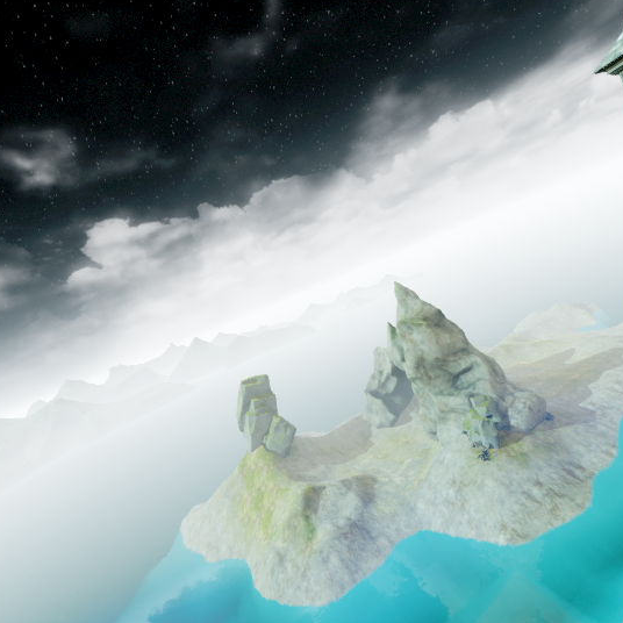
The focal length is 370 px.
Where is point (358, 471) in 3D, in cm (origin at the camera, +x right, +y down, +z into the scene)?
(916, 3115, 7436)

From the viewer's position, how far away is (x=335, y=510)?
6155 cm

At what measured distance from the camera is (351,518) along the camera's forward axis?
59.6m

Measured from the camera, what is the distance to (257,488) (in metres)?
73.9

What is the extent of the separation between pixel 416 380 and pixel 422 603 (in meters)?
32.2

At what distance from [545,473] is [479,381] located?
16.4 metres

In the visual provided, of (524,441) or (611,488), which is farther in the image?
(524,441)

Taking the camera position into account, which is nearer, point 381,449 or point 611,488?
point 611,488

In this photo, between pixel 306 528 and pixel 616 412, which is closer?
pixel 306 528

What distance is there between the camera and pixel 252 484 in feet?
247

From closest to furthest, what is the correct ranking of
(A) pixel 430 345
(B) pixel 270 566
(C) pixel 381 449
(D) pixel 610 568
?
1. (D) pixel 610 568
2. (B) pixel 270 566
3. (A) pixel 430 345
4. (C) pixel 381 449

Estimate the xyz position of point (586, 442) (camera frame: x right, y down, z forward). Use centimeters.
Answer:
(4159, 1964, 5817)

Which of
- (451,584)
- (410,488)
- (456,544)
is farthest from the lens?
(410,488)

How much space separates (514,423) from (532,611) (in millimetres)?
24064

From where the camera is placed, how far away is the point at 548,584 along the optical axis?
44287 mm

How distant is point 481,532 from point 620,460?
22943mm

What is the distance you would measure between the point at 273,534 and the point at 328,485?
11.7 meters

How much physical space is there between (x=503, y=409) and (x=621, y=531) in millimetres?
19524

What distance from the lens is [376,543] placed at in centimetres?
5603

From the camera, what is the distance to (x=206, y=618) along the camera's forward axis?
6250 cm

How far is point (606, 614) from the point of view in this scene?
38152 mm

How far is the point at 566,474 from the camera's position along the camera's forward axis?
53.4 metres

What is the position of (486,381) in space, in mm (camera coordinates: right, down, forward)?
(29969, 11889, 65112)
